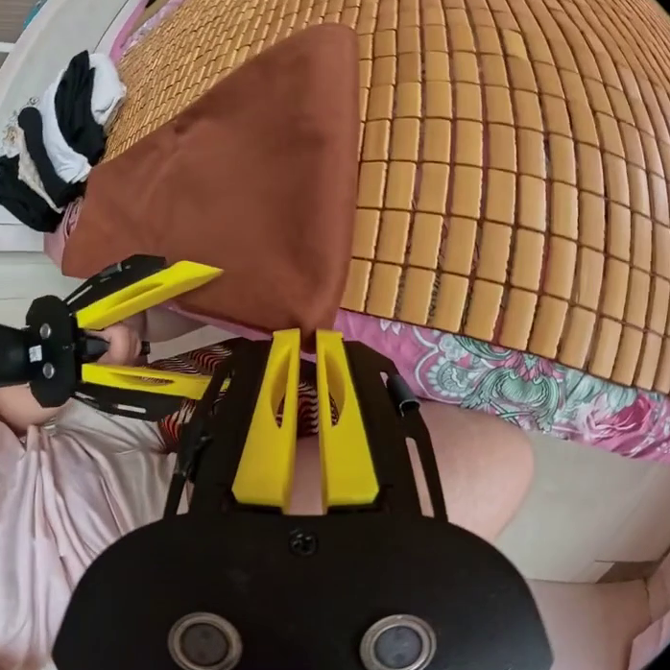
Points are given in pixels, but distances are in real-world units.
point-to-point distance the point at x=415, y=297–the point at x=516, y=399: 12 cm
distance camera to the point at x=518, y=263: 17 cm
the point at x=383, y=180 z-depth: 20 cm
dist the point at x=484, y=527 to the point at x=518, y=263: 19 cm
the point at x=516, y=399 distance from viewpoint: 19 cm
